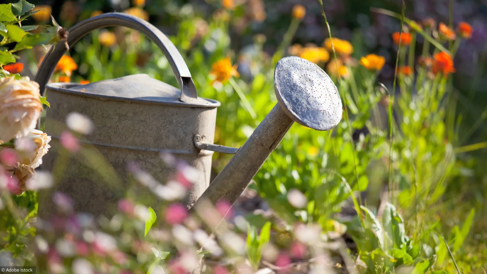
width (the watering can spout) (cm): 7.8
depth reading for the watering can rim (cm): 85.5
